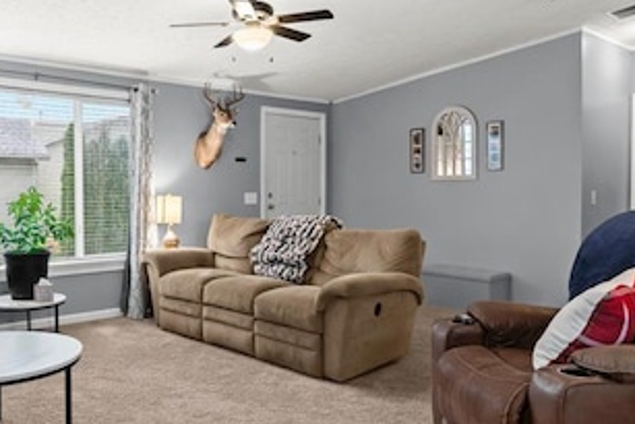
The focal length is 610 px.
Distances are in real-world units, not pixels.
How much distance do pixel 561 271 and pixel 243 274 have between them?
9.50 ft

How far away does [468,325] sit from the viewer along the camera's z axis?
2.82 metres

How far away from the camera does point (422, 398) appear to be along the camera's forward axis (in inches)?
139

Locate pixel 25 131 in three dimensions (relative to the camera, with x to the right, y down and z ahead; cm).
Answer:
(-253, -70, 498)

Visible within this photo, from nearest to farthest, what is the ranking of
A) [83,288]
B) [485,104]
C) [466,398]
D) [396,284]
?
[466,398] < [396,284] < [83,288] < [485,104]

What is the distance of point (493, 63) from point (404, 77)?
38.9 inches

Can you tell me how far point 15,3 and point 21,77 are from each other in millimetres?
1343

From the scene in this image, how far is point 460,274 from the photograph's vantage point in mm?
6201

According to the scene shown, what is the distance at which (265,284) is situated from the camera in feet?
14.2

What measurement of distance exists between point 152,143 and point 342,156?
2685 mm

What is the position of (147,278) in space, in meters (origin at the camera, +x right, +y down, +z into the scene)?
(-1.58, 0.61, 5.46)

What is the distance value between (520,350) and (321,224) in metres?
2.20

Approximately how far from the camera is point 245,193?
667 cm

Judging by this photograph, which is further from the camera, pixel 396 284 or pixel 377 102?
pixel 377 102

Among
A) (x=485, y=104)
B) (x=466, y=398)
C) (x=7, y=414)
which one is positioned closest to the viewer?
(x=466, y=398)

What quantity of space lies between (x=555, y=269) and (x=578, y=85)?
166 centimetres

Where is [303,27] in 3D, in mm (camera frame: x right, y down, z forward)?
(-134, -1464, 4832)

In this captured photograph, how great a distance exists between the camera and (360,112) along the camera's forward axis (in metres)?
7.42

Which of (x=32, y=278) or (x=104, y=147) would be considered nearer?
(x=32, y=278)

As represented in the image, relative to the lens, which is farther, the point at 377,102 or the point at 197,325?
the point at 377,102

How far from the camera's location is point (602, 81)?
19.8 ft

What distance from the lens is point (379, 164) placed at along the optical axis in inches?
285

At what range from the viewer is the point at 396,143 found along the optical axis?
707 cm
